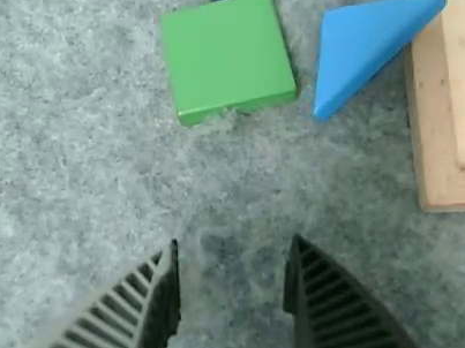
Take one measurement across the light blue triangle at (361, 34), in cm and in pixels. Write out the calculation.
True size: about 2.2 cm
Edges: (337, 8), (387, 62)
Size in pixels = sqrt((387 - 337)^2 + (62 - 8)^2) = 74 px
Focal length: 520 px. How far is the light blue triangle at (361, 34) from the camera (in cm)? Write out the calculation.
Distance = focal length * true size / size in pixels = 520 * 2.2 / 74 = 15.5 cm
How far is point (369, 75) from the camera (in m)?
0.15
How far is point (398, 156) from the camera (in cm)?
15.3
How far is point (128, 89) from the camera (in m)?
0.17
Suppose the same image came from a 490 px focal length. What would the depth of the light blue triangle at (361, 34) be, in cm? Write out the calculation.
Distance = focal length * true size / size in pixels = 490 * 2.2 / 74 = 14.6 cm
